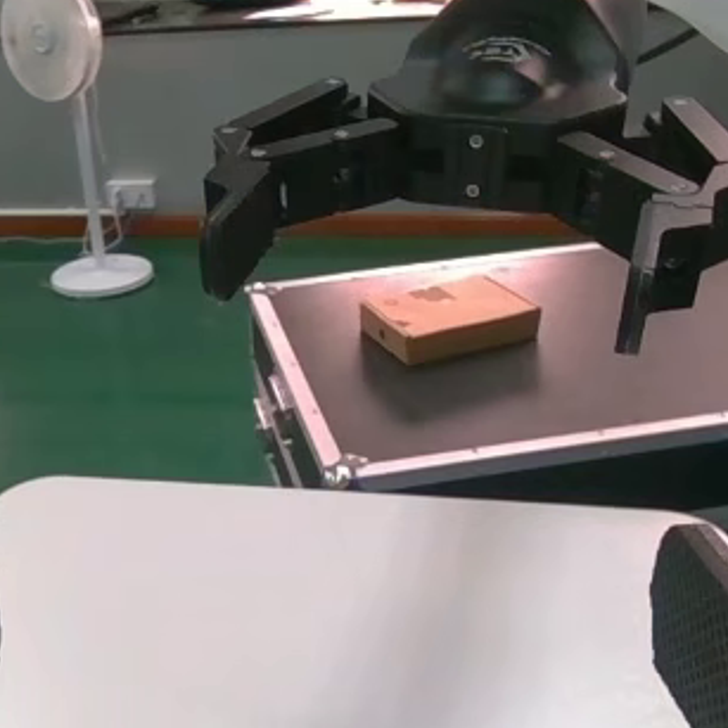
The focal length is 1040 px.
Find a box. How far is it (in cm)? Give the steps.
Pixel: (432, 323)
Edges: (365, 336), (530, 303)
Apparent size = sqrt((530 - 365)^2 + (336 - 303)^2) = 168 px
Actual size: about 26.2 cm
Distance from the camera = focal length * actual size / apparent size = 1040 * 26.2 / 168 = 162.2 cm
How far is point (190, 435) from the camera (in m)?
2.56
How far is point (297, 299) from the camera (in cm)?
179.7
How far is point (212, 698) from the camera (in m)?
0.64
